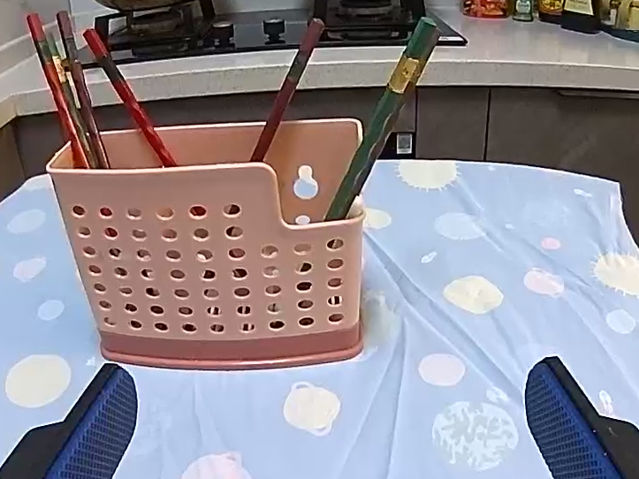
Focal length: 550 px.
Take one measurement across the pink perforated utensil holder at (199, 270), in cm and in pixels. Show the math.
Physical span ≈ 16.1 cm
Opposite edges: (203, 125), (213, 367)
Span in pixels = sqrt((213 - 203)^2 + (367 - 125)^2) = 242 px
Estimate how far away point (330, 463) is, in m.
0.29
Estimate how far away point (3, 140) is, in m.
0.80
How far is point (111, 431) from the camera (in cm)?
10.1
